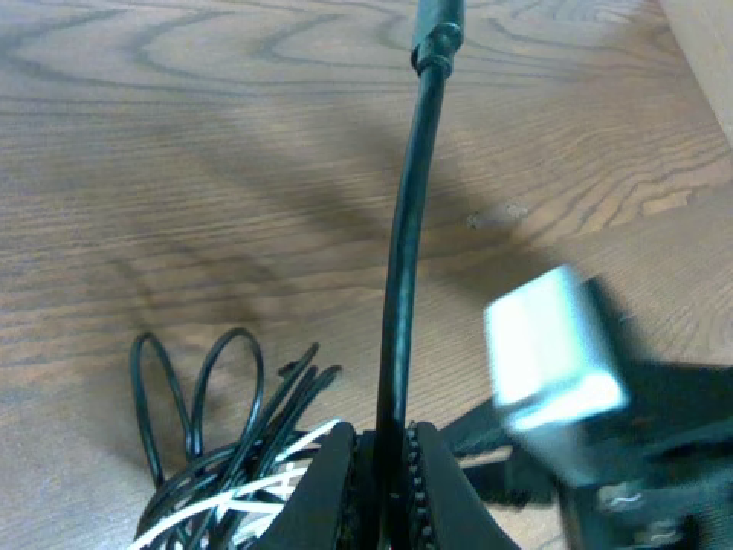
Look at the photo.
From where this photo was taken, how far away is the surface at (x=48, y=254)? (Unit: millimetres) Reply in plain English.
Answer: It's 337mm away.
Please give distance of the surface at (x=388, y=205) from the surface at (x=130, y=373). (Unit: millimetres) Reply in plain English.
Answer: It's about 251mm.
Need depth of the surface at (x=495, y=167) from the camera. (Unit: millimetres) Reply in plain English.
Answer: Maybe 525mm.
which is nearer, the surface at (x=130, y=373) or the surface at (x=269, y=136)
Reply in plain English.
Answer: It looks like the surface at (x=130, y=373) is nearer.
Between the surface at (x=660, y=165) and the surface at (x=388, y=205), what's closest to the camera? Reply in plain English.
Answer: The surface at (x=388, y=205) is closest.
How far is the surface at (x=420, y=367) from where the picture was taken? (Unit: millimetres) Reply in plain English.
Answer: 420mm.
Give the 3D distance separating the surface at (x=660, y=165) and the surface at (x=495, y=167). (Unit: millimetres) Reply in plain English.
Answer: Somewhere around 288mm.
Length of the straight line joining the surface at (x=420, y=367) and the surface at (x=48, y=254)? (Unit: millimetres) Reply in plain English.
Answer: That's roughly 287mm.
